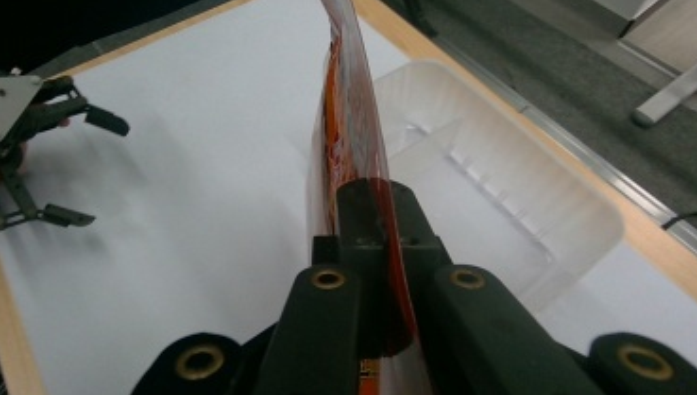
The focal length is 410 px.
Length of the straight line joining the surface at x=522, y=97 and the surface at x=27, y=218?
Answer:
~141.1cm
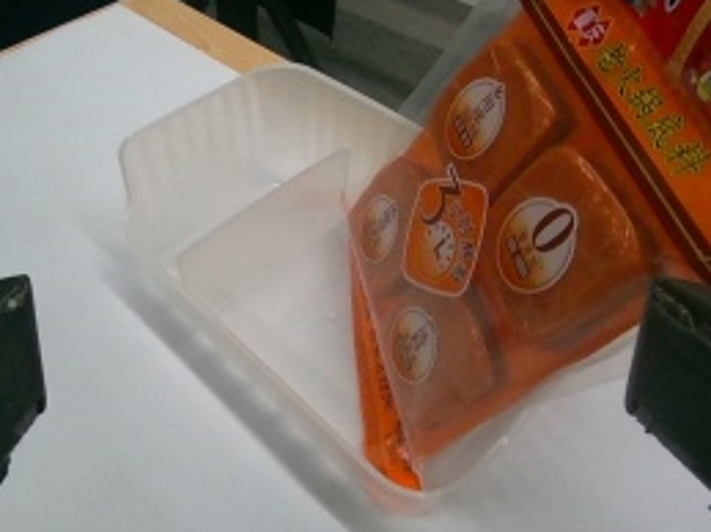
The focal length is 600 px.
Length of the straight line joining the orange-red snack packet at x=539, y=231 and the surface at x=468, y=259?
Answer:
~3.7cm
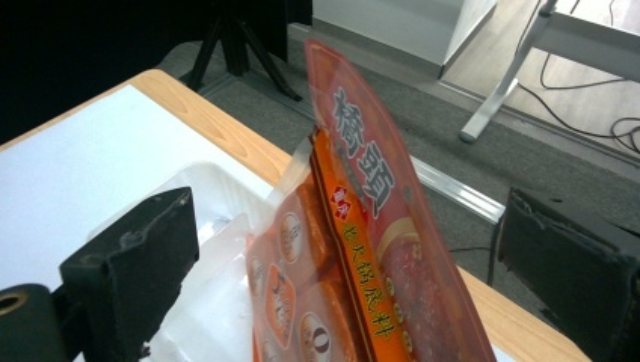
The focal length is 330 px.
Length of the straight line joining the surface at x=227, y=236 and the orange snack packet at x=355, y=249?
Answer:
~18.1cm
